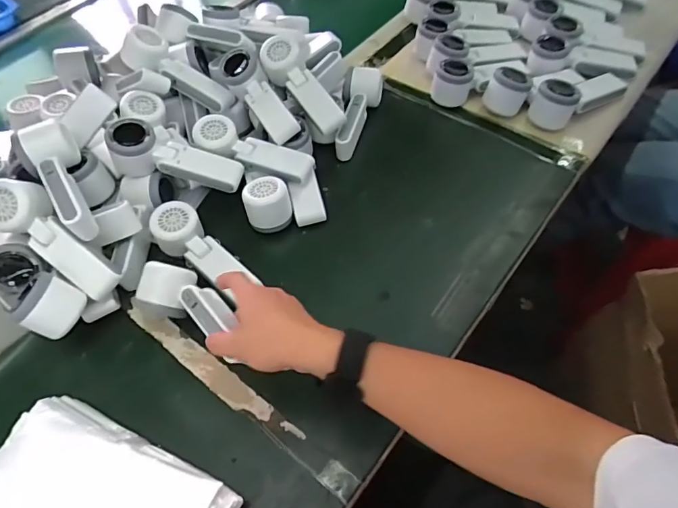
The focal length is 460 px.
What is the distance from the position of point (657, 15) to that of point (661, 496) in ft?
2.80

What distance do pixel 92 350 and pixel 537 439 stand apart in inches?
18.73

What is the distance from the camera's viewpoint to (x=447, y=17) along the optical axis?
0.76m

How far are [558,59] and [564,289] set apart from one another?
2.169 feet

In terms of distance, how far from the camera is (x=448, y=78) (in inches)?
26.58

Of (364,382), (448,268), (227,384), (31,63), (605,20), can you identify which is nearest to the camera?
(364,382)

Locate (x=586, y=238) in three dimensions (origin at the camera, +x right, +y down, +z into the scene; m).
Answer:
(0.555, -0.035, 1.024)

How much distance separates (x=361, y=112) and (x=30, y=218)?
0.45m

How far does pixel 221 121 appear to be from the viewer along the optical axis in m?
0.61

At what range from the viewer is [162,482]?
0.40 m

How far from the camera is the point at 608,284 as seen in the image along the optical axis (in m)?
1.08

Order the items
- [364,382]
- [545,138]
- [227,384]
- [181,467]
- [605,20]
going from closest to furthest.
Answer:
[364,382] → [181,467] → [227,384] → [545,138] → [605,20]

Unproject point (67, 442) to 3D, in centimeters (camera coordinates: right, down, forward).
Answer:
(-25.2, 17.5, 42.7)

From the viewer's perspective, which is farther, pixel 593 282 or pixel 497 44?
pixel 593 282

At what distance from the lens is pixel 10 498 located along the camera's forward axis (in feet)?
1.30

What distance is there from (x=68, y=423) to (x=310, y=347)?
0.829 feet

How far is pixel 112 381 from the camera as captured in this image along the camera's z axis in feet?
1.72

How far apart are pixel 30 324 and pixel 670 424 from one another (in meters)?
0.77

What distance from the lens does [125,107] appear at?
0.62m

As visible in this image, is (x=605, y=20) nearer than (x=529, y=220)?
No

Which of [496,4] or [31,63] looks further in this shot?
[31,63]

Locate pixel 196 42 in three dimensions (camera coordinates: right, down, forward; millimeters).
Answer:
(-218, -325, 703)

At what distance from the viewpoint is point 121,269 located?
0.54 metres
